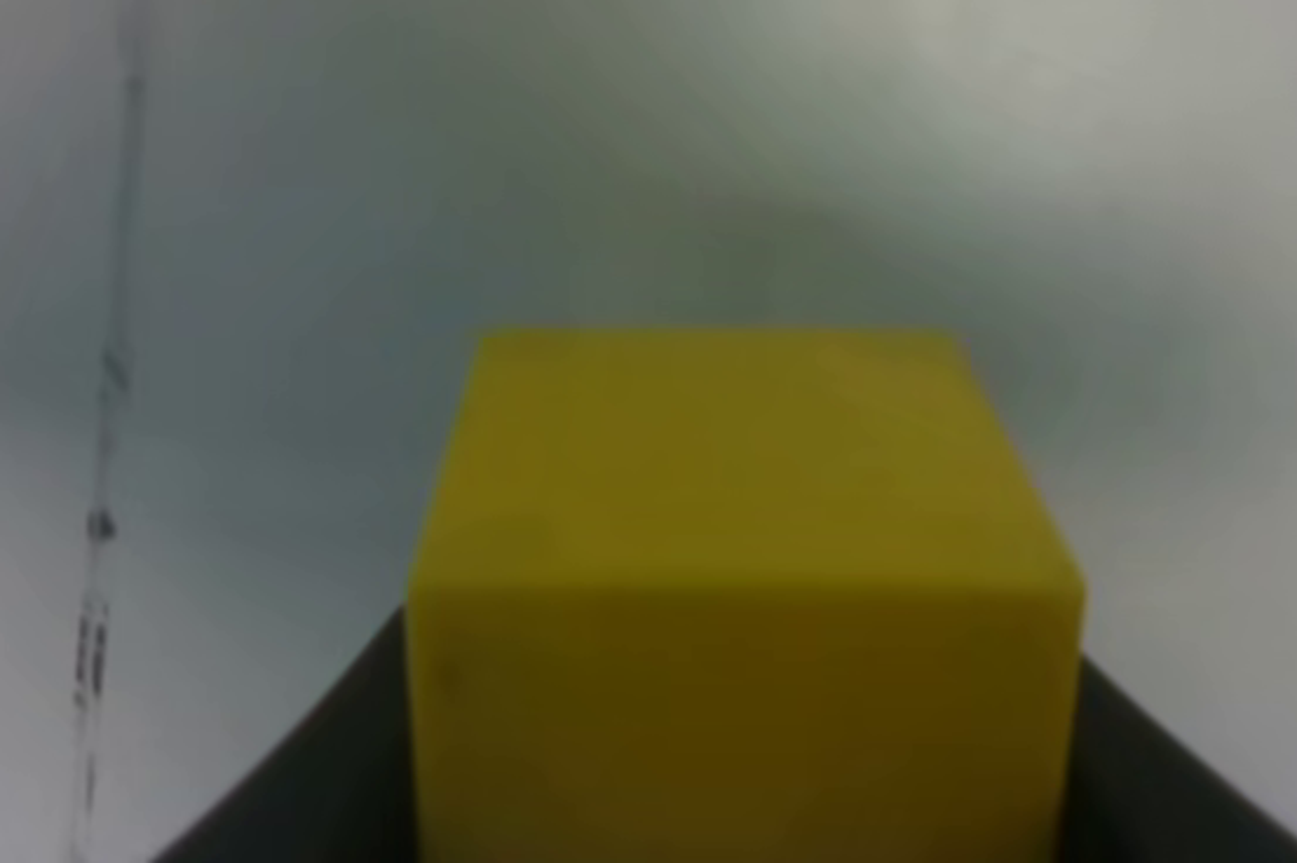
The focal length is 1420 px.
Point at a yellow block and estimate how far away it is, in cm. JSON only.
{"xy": [747, 603], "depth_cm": 8.4}
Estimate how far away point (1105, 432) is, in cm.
15.2
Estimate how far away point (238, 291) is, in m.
0.147
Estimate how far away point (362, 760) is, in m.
0.092
